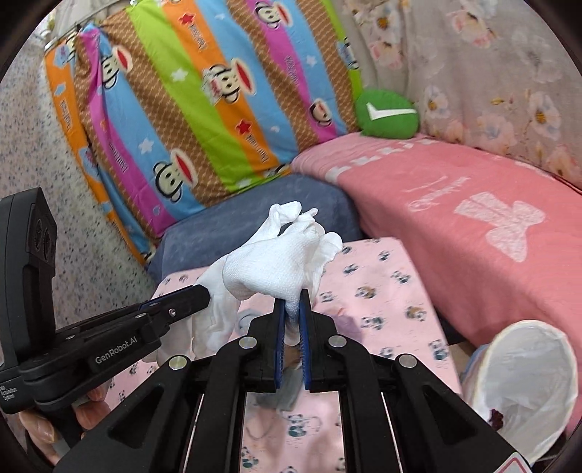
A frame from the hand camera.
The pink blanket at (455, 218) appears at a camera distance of 16 in.
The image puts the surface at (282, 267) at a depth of 4 in.
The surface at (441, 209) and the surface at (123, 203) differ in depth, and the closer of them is the surface at (441, 209).
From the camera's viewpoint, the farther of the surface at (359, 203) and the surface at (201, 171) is the surface at (201, 171).
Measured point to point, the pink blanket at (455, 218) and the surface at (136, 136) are 42 in apart.
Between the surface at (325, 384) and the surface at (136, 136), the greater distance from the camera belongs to the surface at (136, 136).
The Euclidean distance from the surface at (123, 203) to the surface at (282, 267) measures 37 in.
